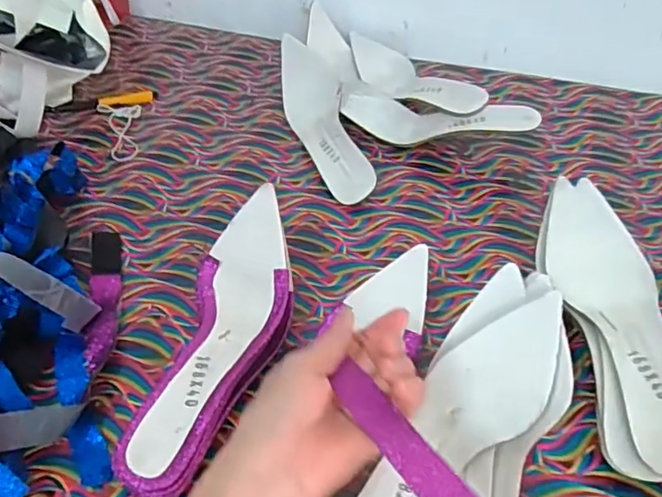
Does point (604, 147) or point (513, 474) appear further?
point (604, 147)

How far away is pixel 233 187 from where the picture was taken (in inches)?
25.70

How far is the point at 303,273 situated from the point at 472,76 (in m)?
0.458

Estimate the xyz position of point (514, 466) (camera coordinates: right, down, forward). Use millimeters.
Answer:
(131, 156, 409)

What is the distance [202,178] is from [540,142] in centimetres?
42.1

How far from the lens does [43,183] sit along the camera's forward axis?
1.990ft

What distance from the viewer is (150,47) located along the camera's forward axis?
874 millimetres

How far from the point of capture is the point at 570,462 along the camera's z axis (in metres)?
0.442

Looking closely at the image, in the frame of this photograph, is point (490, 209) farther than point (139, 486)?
Yes

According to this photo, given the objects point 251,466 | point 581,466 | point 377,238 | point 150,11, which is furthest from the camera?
point 150,11

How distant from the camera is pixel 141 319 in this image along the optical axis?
52.1 cm

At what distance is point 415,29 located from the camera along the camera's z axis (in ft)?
2.794

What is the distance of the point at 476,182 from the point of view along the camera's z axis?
0.664 m

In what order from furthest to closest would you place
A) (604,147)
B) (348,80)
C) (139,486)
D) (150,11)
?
(150,11) → (348,80) → (604,147) → (139,486)

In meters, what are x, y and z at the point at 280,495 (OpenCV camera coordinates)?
(-0.025, 0.123, 0.284)

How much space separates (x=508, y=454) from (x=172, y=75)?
0.671m

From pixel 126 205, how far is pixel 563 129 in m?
0.549

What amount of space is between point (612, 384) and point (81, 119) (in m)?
0.677

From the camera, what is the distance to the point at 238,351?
0.450m

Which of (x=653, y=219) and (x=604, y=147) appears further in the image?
(x=604, y=147)

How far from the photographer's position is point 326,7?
838 mm

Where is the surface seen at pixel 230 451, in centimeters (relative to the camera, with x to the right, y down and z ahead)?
(-5.3, 10.7, 30.2)

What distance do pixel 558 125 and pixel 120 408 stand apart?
0.619 m
